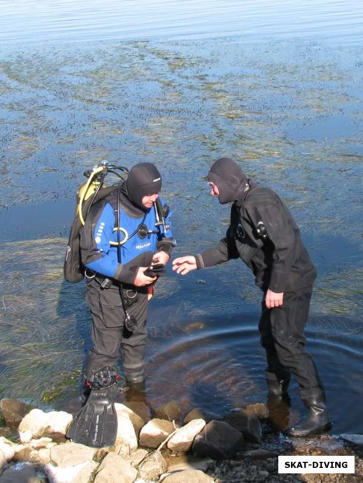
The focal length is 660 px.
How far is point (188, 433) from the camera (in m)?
4.812
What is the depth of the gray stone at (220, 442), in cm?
468.8
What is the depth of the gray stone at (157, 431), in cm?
495.7
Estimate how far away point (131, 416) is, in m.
5.227
